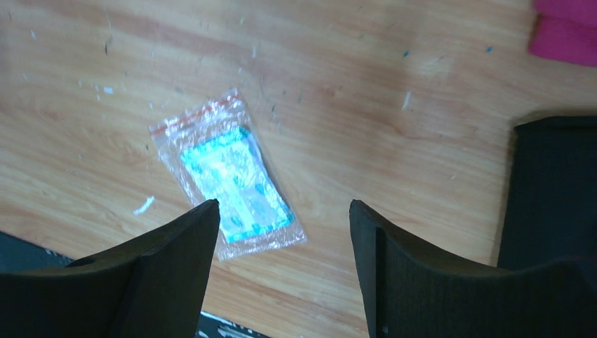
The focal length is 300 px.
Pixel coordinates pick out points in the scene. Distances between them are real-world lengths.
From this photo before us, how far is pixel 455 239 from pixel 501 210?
0.038 metres

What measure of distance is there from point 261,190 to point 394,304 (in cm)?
16.8

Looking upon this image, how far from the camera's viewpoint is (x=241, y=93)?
0.218 meters

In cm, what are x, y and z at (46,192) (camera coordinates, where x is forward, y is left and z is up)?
(30.4, 25.3, -2.6)

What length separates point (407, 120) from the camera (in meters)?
0.200

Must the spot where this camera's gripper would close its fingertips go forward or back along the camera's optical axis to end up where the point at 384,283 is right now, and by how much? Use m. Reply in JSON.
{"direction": "back", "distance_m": 0.059}

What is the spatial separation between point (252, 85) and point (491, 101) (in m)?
0.154

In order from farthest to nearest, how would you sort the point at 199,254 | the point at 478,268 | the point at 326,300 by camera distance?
1. the point at 326,300
2. the point at 199,254
3. the point at 478,268

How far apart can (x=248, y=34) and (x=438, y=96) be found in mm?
129

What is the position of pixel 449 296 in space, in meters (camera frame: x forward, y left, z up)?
(0.053, -0.027, -0.023)

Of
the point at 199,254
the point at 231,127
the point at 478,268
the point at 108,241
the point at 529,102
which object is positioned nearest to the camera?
the point at 478,268

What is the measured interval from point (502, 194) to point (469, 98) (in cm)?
7.3

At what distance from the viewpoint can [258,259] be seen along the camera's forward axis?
0.911ft

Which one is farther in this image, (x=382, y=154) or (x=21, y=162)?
(x=21, y=162)

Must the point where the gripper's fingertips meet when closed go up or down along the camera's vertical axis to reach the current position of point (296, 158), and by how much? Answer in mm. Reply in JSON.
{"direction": "up", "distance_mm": 26}

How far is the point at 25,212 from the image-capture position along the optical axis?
324 mm

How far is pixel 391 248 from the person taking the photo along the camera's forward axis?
8.6 centimetres

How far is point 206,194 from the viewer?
0.837 feet

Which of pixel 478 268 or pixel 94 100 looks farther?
pixel 94 100

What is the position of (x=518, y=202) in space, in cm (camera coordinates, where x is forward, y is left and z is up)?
(19.5, -14.5, -2.3)

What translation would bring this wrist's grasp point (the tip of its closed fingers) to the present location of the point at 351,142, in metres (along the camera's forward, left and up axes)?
(0.065, -0.046, 0.037)

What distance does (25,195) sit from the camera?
313mm

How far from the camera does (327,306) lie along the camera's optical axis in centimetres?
28.2

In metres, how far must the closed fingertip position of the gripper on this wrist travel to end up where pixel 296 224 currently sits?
0.105

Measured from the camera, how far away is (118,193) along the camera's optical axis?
283 millimetres

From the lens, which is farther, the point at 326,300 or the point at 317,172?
the point at 326,300

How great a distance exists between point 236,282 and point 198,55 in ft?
0.685
